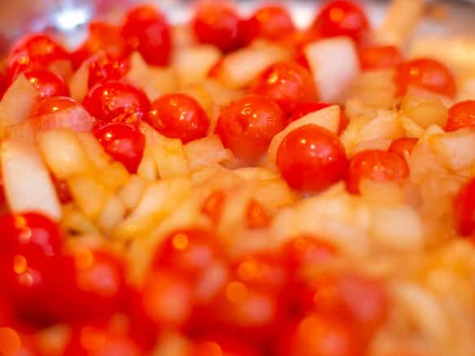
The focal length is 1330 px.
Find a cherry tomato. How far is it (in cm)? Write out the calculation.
Position in the image: (343, 299)
Endpoints: (291, 291), (386, 309)
Span in the image = √((386 - 291)² + (309 - 291)²) = 97 px
Actual span ≈ 2.4 cm
Distance = focal length × actual span / span in the image = 1330 × 2.4 / 97 = 32.9 cm
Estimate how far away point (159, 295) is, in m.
0.330
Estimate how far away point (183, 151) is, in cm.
41.4
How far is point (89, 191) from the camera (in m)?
0.385
